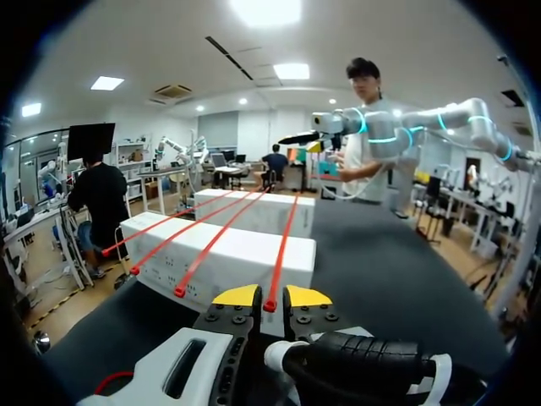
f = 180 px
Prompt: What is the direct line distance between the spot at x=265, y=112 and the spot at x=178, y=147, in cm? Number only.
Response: 329.2

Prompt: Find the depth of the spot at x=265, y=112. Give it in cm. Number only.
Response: 475.5

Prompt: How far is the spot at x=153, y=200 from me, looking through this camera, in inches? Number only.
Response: 137.4

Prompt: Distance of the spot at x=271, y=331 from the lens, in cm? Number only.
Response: 17.7

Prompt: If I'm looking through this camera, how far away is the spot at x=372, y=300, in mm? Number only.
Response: 229

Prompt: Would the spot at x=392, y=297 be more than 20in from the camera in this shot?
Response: No

